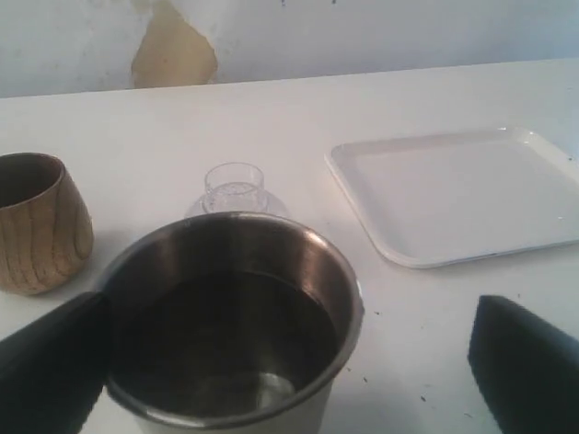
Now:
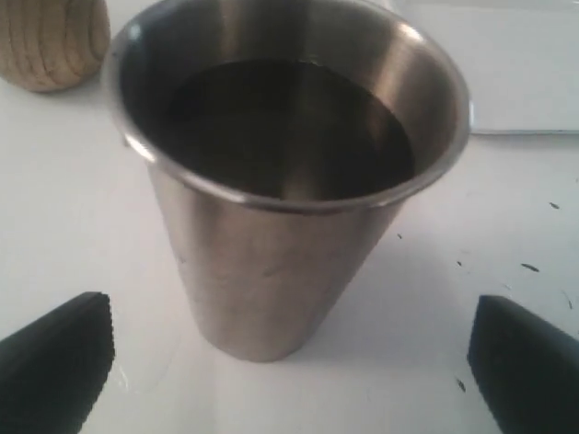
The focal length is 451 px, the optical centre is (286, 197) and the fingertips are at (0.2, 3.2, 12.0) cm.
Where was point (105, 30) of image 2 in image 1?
[87, 234]
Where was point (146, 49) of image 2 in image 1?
[112, 292]
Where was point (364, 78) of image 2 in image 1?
[290, 275]
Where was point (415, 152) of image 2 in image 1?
[336, 328]
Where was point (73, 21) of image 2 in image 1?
[59, 236]
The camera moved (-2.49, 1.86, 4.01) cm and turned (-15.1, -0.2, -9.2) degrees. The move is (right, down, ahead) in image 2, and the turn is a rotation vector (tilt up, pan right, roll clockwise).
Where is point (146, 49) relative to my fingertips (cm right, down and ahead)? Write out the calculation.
Same point in image 1: (112, 292)
Lens distortion: small
Corrected for the turn = (112, 292) rotated by (15.1, 0.2, 9.2) degrees = (113, 144)
Shift in y = 144 - 49 = 95 px
Pixels from centre = 144 - 197 = -53 px
Depth = (focal length * move down - pixels from centre * move ahead) / shift = (451 * 1.86 - (-53) * 4.01) / 95 = (838.86 - (-212.53)) / 95 = 1051.39 / 95 = 11.1 cm
Right of the camera = (x - centre x) * depth / focal length = (146 - 286) * 11.1 / 451 = -3.4 cm
Down from the camera = (y - centre y) * depth / focal length = (49 - 197) * 11.1 / 451 = -3.6 cm
Offset = (right, down, depth) - fingertips = (-3.4, -3.6, 11.1) - (0.2, 3.2, 12.0) = (-3.6, -6.8, -0.9) cm
Between the fingers? no
